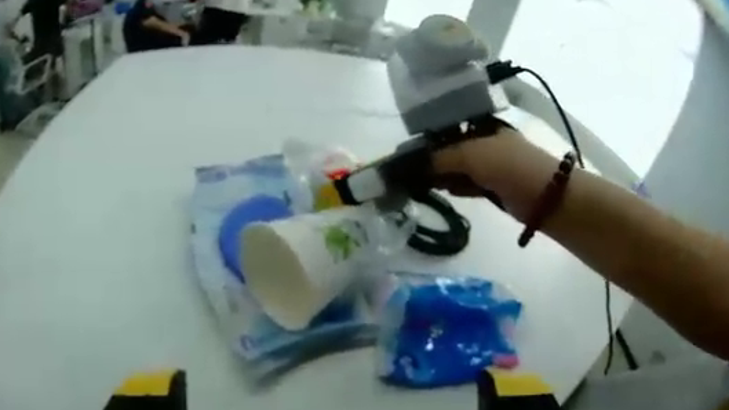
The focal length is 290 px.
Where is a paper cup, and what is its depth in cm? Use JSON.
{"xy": [301, 260], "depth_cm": 15.4}
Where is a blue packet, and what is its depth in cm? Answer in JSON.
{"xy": [445, 326], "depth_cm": 21.8}
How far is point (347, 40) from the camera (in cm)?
239.1
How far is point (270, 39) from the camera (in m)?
2.339
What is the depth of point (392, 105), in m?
0.602
